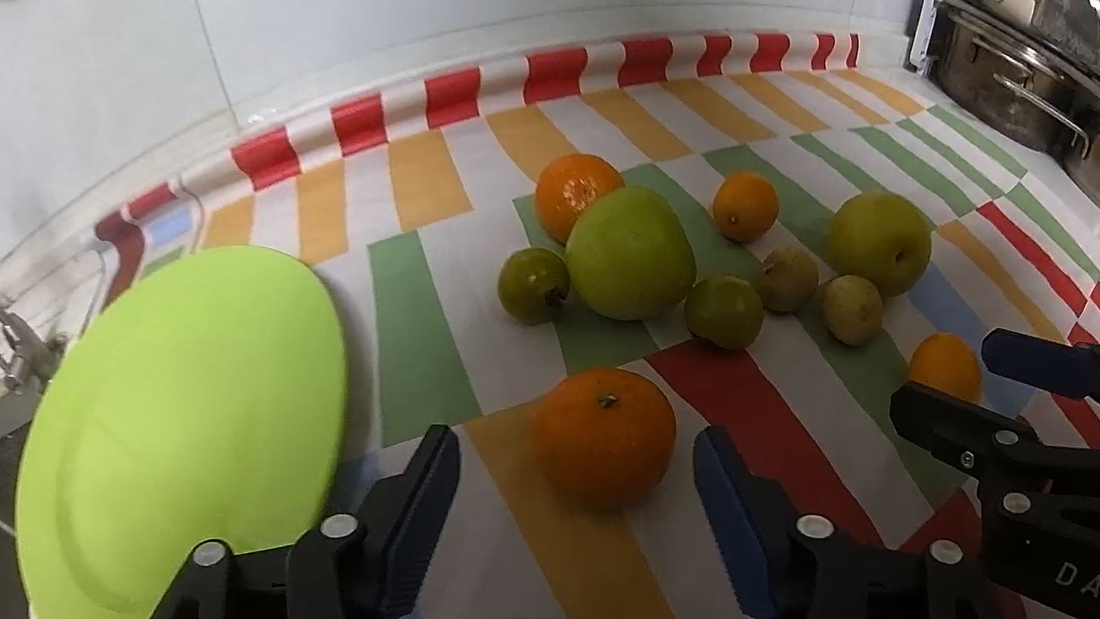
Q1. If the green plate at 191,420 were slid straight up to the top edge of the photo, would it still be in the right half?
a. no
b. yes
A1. a

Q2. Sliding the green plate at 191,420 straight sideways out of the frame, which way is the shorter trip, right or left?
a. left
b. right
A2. a

